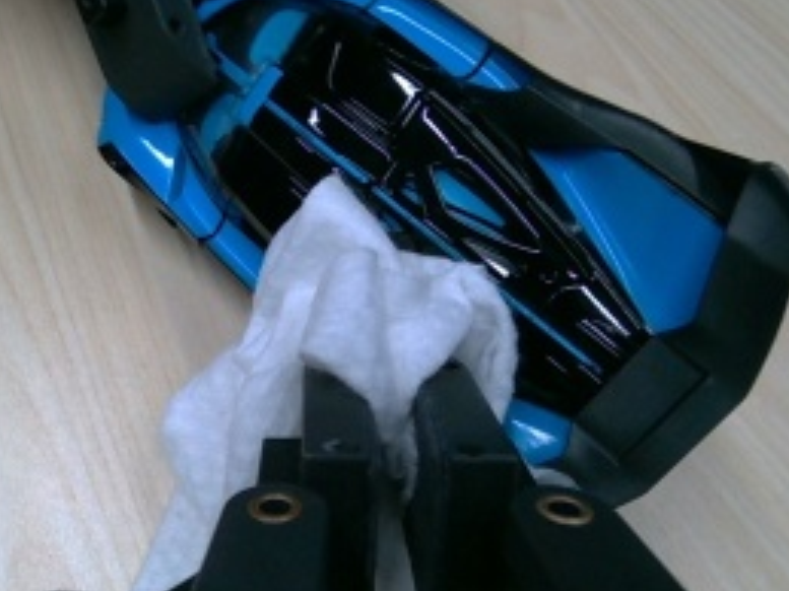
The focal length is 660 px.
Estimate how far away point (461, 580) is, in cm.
7.3
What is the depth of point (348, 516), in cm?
7.2
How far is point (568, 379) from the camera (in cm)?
12.0
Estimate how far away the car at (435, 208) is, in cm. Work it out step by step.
True size ≈ 13.5 cm
Edge pixels: (93, 40), (760, 367)
Size in pixels = sqrt((760 - 93)^2 + (367 - 40)^2) = 743 px
Distance = focal length * true size / size in pixels = 660 * 13.5 / 743 = 12.0 cm
